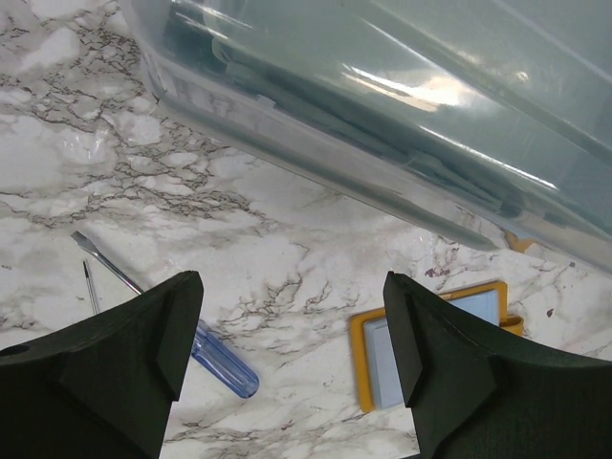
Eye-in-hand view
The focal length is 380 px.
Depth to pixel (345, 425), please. Depth: 37.4 cm.
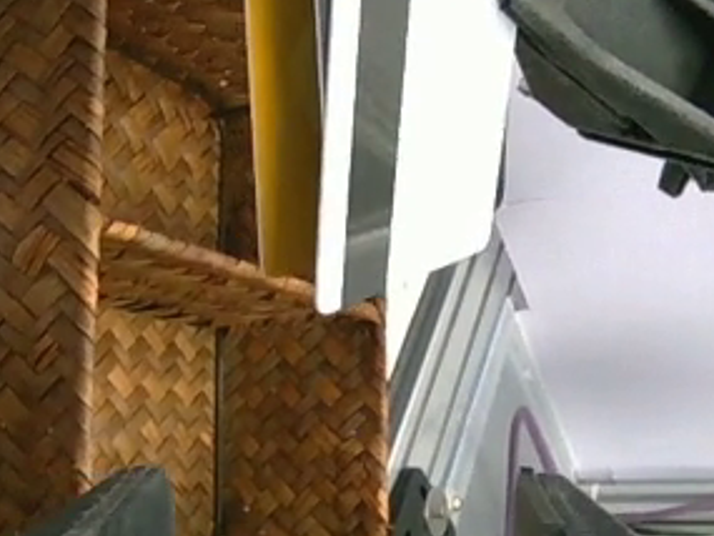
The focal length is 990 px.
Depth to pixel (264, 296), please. Depth: 33.0 cm.
